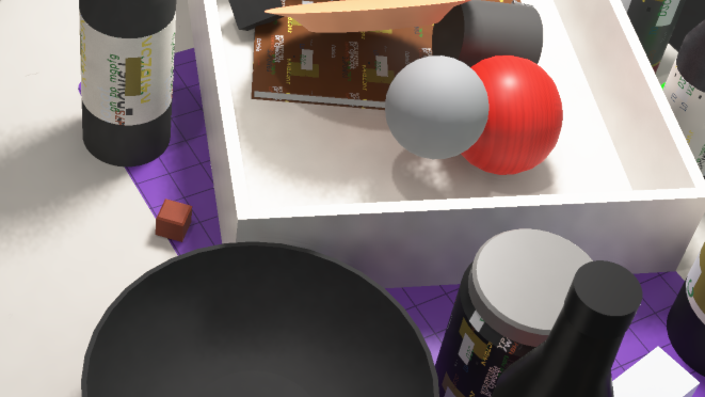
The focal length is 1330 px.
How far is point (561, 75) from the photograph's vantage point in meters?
1.006

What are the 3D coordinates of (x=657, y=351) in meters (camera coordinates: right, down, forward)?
(0.184, 0.093, 0.807)

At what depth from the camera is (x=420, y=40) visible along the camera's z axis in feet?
3.273

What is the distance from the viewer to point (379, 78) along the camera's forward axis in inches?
37.93

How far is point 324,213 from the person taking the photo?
78.5cm

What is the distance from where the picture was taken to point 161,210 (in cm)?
84.4

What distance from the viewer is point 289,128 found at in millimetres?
930

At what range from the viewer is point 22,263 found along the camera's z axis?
0.825 m

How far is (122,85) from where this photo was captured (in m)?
0.834

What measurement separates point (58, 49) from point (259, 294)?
10.89 inches

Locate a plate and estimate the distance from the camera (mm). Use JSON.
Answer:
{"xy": [372, 16], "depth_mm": 853}

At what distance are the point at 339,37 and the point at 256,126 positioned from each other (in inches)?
4.27

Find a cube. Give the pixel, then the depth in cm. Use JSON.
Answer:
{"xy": [173, 220], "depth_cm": 84.0}

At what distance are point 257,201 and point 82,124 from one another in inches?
5.11

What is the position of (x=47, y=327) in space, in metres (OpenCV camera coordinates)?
(-0.184, 0.077, 0.796)
